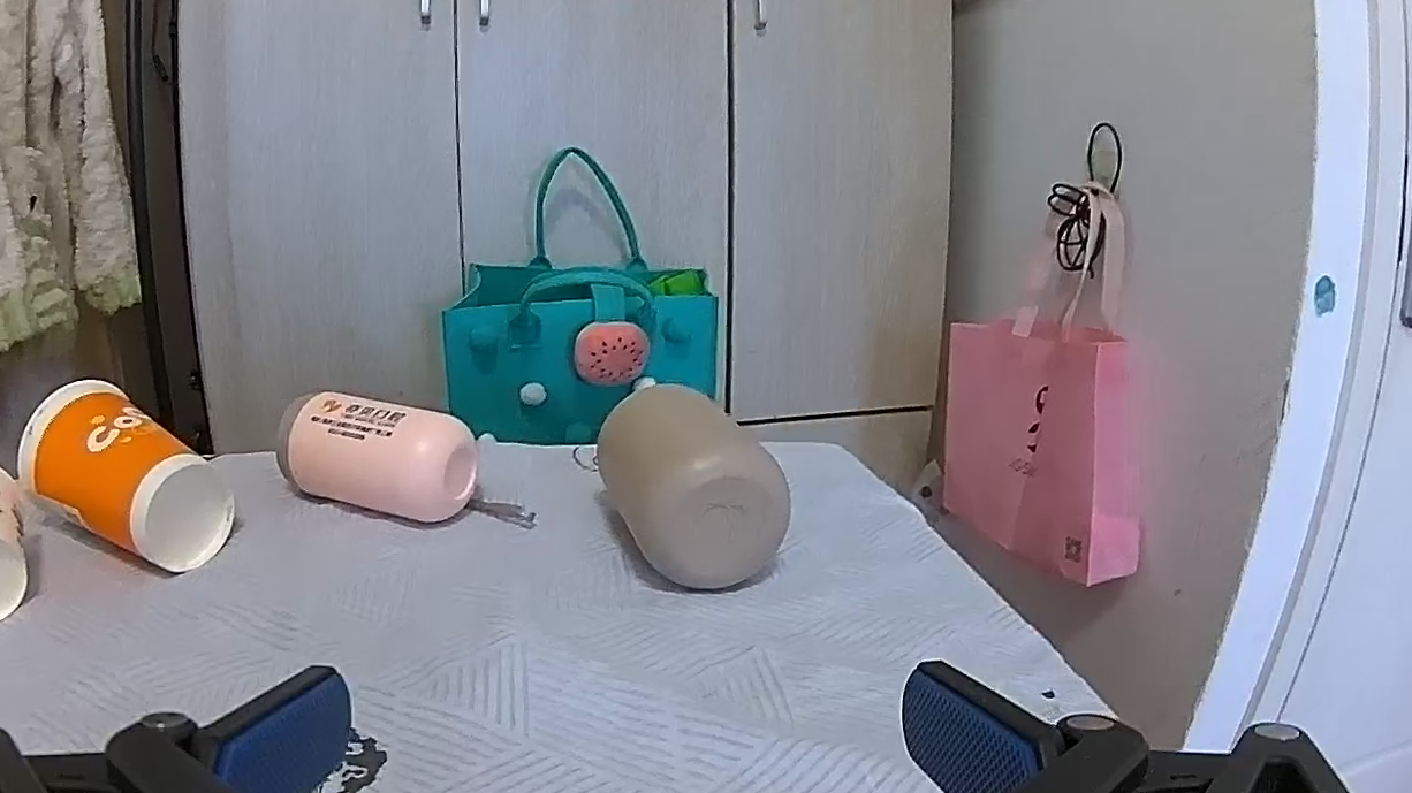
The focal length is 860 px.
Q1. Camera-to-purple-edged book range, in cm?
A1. I can't answer that: there isn't a purple-edged book in the photo.

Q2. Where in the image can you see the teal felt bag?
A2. <579, 363>

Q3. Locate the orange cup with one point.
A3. <124, 483>

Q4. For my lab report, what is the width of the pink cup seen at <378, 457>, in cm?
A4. Maybe 6.2 centimetres.

